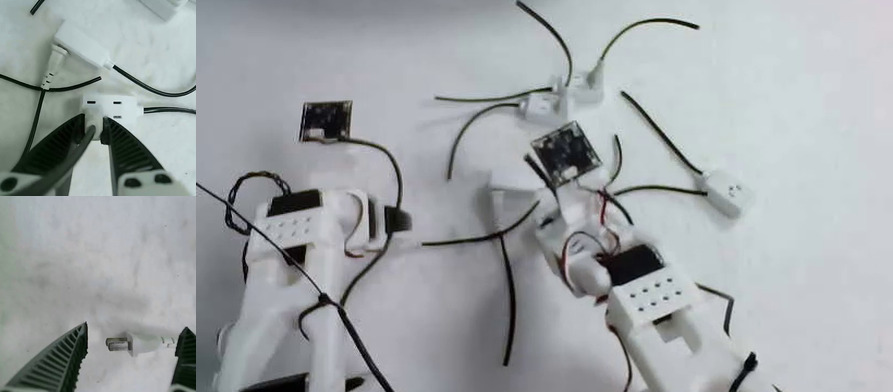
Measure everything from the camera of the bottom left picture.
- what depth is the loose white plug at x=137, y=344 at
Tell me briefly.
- Estimated at 12.9 centimeters.
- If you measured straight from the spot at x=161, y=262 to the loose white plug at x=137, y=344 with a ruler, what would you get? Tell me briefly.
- Roughly 6.0 centimeters.
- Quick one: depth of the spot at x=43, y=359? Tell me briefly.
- Depth: 8.7 centimeters.
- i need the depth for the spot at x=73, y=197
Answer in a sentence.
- I'd estimate 13.7 centimeters.
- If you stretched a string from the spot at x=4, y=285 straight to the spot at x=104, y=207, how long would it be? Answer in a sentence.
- My estimate is 9.2 centimeters.
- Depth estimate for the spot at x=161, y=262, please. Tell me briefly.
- About 14.0 centimeters.
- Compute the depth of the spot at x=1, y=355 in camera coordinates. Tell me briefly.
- Around 15.1 centimeters.
